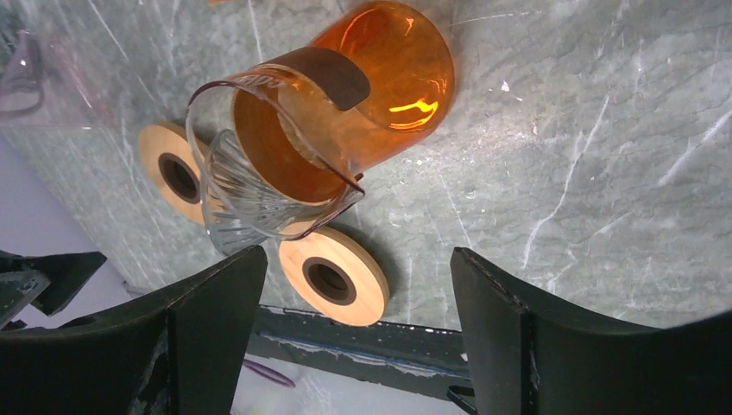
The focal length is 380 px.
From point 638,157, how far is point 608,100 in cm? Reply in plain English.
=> The distance is about 3.6 cm.
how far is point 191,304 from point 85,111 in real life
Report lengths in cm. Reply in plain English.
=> Estimated: 49.0 cm.
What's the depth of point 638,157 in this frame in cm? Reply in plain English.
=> Its depth is about 20.0 cm.
